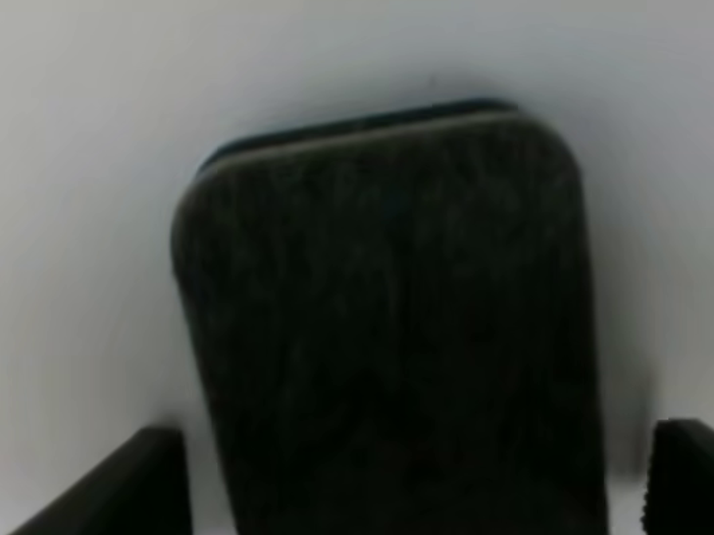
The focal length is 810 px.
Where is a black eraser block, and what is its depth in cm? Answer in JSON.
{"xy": [389, 355], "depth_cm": 10.5}
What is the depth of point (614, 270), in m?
0.121
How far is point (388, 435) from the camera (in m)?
0.108
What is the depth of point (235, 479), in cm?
10.8
